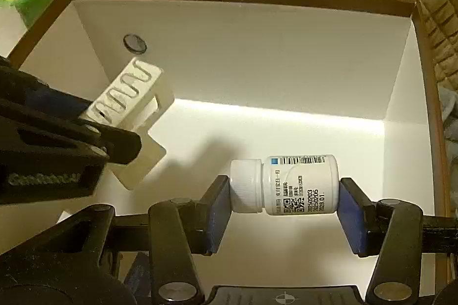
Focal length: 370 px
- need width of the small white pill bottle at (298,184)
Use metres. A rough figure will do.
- 0.02m
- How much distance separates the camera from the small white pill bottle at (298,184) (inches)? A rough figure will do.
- 5in
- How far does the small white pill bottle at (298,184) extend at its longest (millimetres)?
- 39mm
